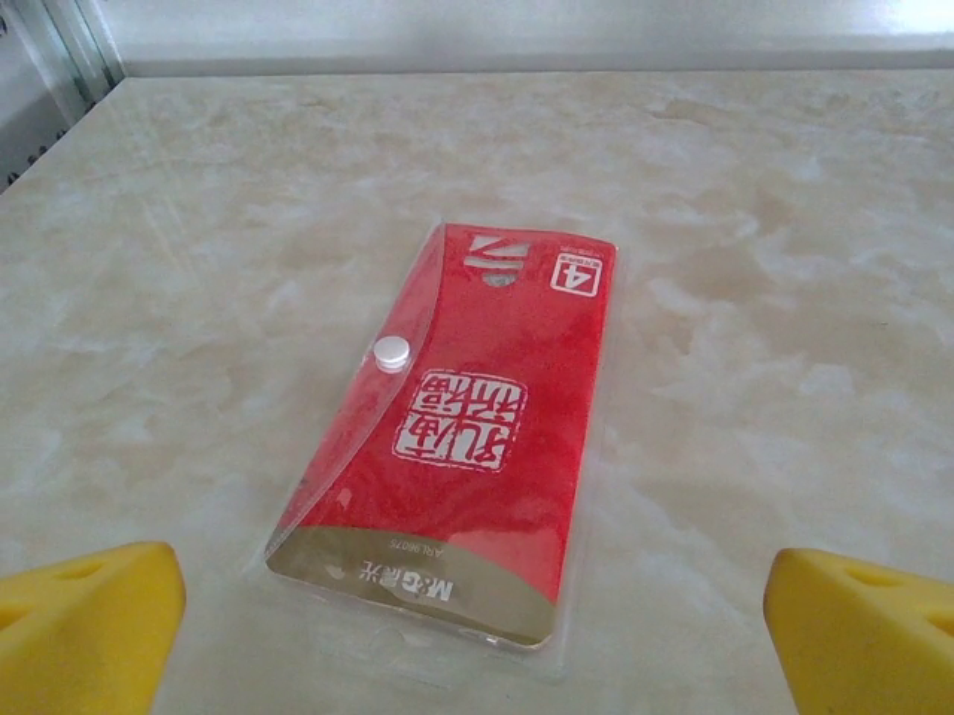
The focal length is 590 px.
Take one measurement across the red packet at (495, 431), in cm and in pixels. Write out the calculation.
Actual span ≈ 7.8 cm
Opposite edges: (342, 405), (583, 446)
Span in the image = √((583 − 342)² + (446 − 405)²) = 244 px
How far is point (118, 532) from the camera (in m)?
0.173
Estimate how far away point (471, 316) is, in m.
0.216
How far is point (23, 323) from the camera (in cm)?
23.8
